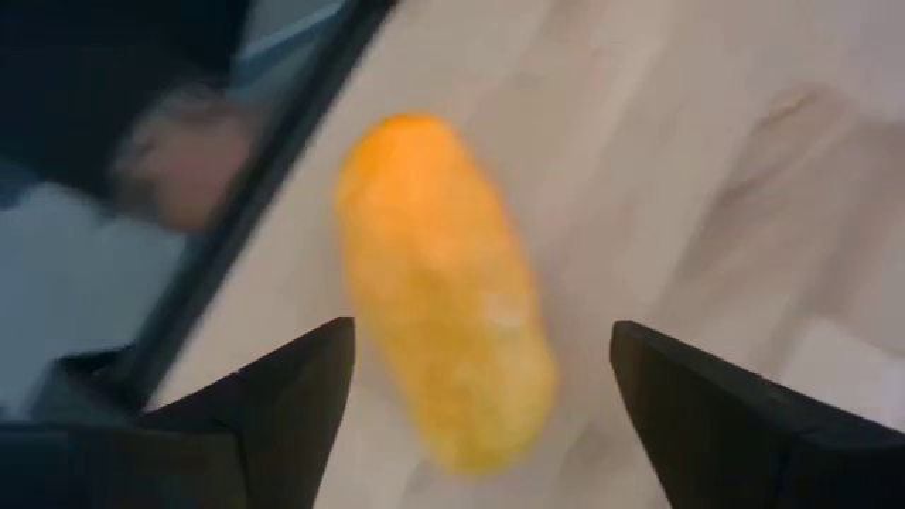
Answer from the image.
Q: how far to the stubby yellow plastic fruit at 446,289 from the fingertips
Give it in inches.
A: 1.1 inches in a straight line.
